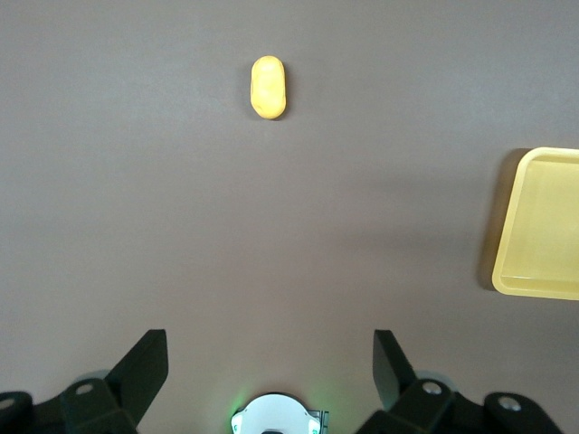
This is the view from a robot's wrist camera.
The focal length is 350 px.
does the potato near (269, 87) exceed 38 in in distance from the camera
no
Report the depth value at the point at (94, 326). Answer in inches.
It's roughly 26.1 in from the lens.
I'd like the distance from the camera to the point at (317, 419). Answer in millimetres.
Around 661 mm.
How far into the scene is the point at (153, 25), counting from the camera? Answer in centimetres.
Around 53.8 cm.
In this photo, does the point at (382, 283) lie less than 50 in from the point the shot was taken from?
yes
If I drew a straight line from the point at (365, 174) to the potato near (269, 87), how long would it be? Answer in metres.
Somewhere around 0.204 m.
